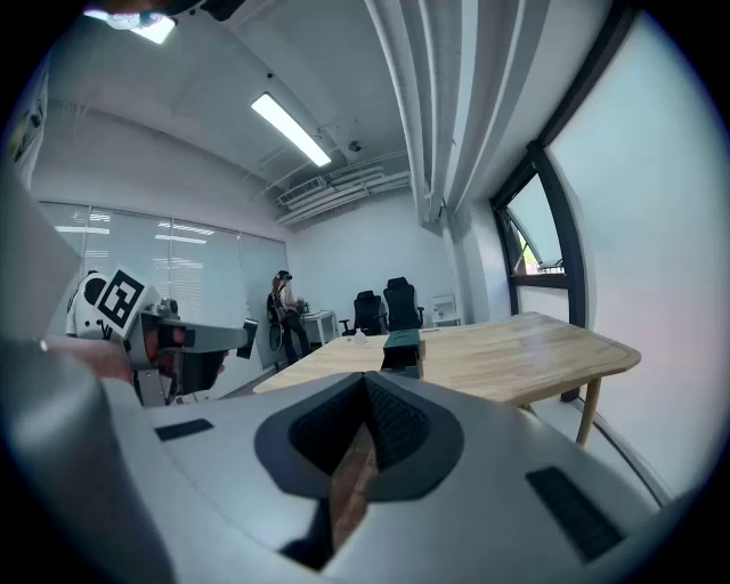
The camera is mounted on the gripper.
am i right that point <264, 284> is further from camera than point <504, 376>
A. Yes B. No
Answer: A. Yes
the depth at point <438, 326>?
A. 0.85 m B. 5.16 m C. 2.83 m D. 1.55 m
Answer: C. 2.83 m
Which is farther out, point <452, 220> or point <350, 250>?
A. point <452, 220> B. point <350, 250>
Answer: B. point <350, 250>
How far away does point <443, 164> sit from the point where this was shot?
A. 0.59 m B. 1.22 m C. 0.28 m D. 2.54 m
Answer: B. 1.22 m
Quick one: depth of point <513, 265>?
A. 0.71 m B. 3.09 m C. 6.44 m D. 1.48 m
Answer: D. 1.48 m
